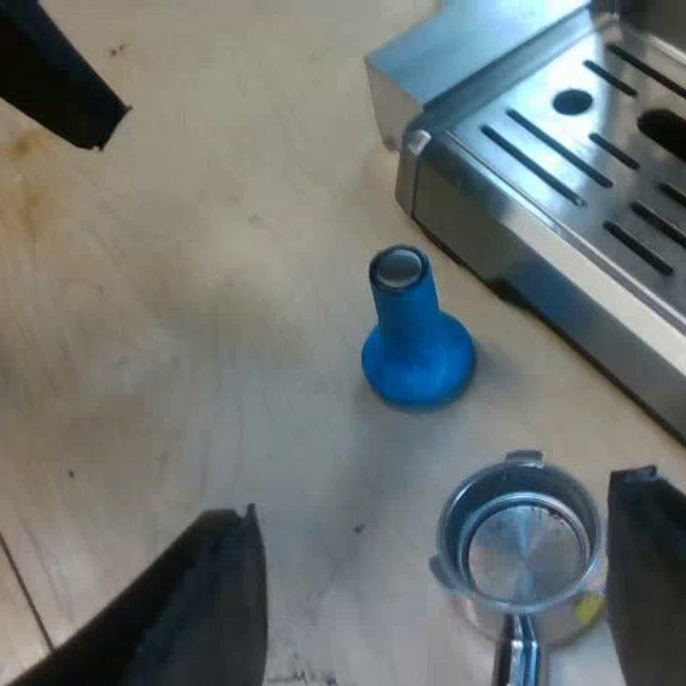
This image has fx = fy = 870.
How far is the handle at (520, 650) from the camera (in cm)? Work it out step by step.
True size: about 1.7 cm
Edges: (496, 650), (545, 650)
Apparent size = 545 - 496 = 49 px
Distance from the camera = focal length * true size / apparent size = 870 * 1.7 / 49 = 30.2 cm
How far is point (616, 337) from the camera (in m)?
0.34
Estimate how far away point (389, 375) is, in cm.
38.1
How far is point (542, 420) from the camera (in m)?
0.38
